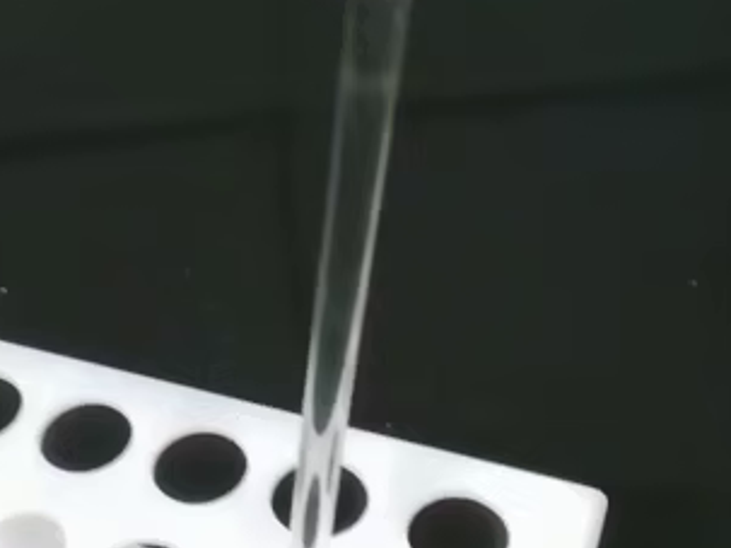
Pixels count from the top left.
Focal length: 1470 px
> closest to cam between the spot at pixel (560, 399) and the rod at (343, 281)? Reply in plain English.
The rod at (343, 281) is nearer the lens.
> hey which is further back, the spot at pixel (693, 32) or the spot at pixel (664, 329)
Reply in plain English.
The spot at pixel (693, 32) is the farther one.
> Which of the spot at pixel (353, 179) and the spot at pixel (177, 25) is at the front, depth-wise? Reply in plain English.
Going with the spot at pixel (353, 179).
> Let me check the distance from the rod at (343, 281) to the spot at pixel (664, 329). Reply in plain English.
Straight line: 26.6 centimetres.
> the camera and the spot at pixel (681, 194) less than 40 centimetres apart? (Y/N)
N
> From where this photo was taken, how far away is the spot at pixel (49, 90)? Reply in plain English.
I'd estimate 55.6 centimetres.
